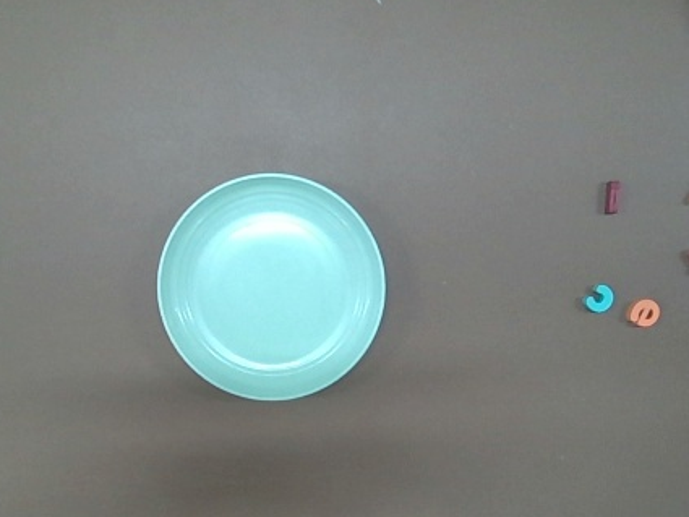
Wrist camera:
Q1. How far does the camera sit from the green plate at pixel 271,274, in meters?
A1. It's 0.56 meters away.

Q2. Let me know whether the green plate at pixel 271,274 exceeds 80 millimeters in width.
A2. Yes.

